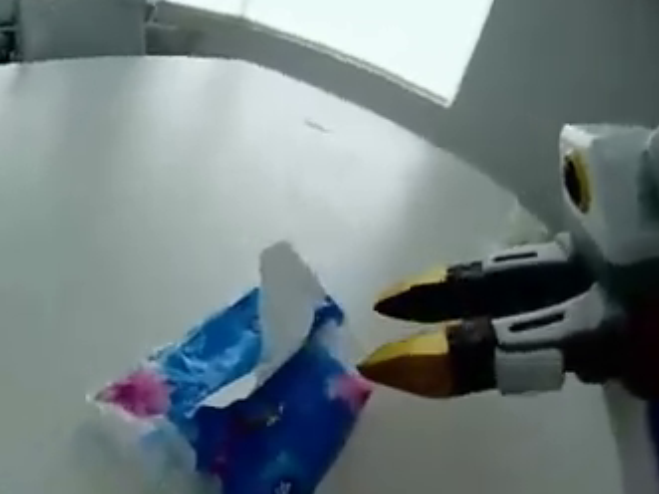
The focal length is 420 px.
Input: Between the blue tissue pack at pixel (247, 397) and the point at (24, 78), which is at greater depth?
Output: The point at (24, 78)
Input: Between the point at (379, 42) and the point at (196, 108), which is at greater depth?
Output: The point at (379, 42)
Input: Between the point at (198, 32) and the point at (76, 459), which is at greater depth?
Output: The point at (198, 32)
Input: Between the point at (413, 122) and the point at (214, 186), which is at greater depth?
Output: The point at (413, 122)
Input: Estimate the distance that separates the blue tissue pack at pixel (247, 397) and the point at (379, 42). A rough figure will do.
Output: 223 cm
